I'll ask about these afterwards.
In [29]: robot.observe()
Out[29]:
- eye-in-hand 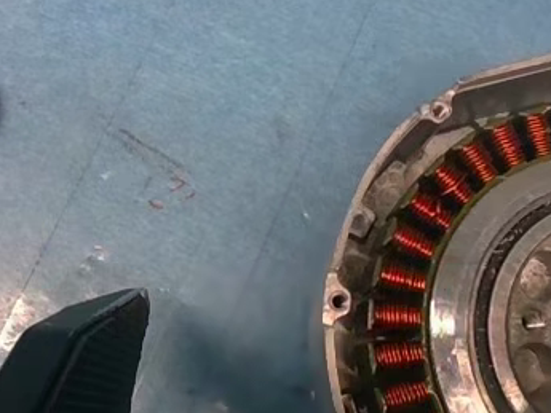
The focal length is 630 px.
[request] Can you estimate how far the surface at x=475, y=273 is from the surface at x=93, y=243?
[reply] 7.4 cm
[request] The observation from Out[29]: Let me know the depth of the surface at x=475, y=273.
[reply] 10.4 cm
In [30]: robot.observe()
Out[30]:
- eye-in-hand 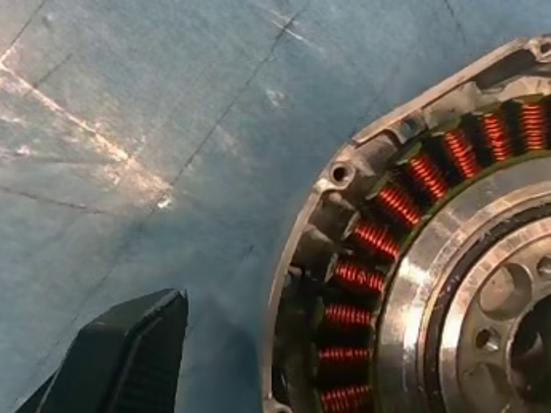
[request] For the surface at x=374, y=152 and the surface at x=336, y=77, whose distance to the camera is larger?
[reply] the surface at x=336, y=77
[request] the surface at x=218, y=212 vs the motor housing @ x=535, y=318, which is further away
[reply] the surface at x=218, y=212
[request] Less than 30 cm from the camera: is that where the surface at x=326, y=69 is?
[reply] yes
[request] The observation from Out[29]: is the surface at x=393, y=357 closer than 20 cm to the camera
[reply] yes
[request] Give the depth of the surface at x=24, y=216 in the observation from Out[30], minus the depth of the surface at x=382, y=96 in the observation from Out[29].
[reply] -2.3 cm
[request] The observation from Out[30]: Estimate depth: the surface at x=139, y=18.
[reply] 12.1 cm
